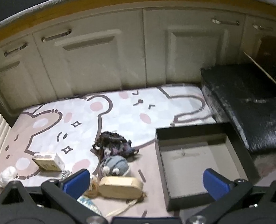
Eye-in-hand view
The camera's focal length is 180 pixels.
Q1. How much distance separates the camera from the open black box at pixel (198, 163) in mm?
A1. Looks like 392 millimetres.

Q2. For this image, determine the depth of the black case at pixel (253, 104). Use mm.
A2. 420 millimetres.

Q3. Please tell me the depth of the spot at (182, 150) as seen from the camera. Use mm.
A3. It's 424 millimetres away.

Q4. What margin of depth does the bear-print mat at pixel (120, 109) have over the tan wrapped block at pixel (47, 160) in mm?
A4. It's 187 millimetres deeper.

